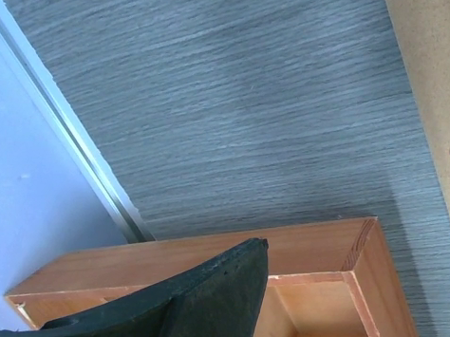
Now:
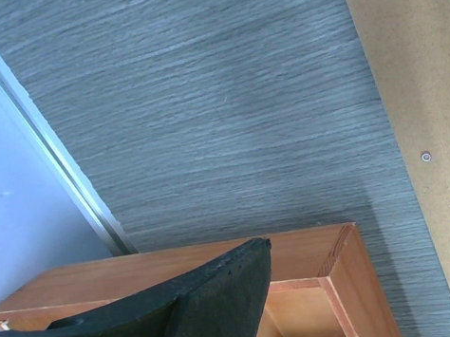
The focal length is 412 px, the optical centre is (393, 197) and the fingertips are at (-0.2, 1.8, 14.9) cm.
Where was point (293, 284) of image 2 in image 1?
[316, 277]
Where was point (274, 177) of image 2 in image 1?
[297, 169]
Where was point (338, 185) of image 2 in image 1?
[362, 179]
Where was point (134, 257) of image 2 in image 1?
[150, 245]
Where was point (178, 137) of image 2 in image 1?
[201, 124]
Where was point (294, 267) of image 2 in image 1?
[316, 260]
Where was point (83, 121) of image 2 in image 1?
[106, 106]
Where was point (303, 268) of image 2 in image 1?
[325, 261]
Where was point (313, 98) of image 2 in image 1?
[342, 88]
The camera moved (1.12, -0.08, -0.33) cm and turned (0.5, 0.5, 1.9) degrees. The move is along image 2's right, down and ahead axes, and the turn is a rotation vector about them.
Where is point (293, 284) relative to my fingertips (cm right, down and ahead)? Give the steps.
In image 1: (316, 277)
Lens distortion: small
With the camera's turn undone = (316, 277) rotated by (-0.5, -0.5, -1.9) degrees = (315, 283)
Parallax in x = 315 - 293 = 22 px
Pixels from centre = 315 - 393 = -78 px
Depth = (focal length * move right - pixels from centre * move ahead) / parallax = (412 * 1.12 - (-78) * (-0.33)) / 22 = (461.44 - 25.74) / 22 = 435.7 / 22 = 19.8 cm
Right of the camera = (x - centre x) * depth / focal length = (293 - 393) * 19.8 / 412 = -4.8 cm
Down from the camera = (y - centre y) * depth / focal length = (284 - 197) * 19.8 / 412 = 4.2 cm
From the fingertips = (right, down, depth) - fingertips = (-4.8, 4.2, 19.8) - (-0.2, 1.8, 14.9) = (-4.6, 2.4, 4.9) cm
Is that point where the fingertips would close? no
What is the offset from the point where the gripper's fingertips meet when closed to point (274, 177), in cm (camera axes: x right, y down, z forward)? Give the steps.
In image 1: (297, 169)
Lens distortion: small
With the camera's turn undone = (297, 169) rotated by (-0.5, -0.5, -1.9) degrees = (292, 176)
Parallax in x = 292 - 274 = 18 px
Pixels from centre = 292 - 393 = -101 px
Depth = (focal length * move right - pixels from centre * move ahead) / parallax = (412 * 1.12 - (-101) * (-0.33)) / 18 = (461.44 - 33.33) / 18 = 428.11 / 18 = 23.8 cm
Right of the camera = (x - centre x) * depth / focal length = (274 - 393) * 23.8 / 412 = -6.9 cm
Down from the camera = (y - centre y) * depth / focal length = (177 - 197) * 23.8 / 412 = -1.2 cm
From the fingertips = (right, down, depth) - fingertips = (-6.9, -1.2, 23.8) - (-0.2, 1.8, 14.9) = (-6.7, -3.0, 8.9) cm
Is that point where the fingertips would close? no
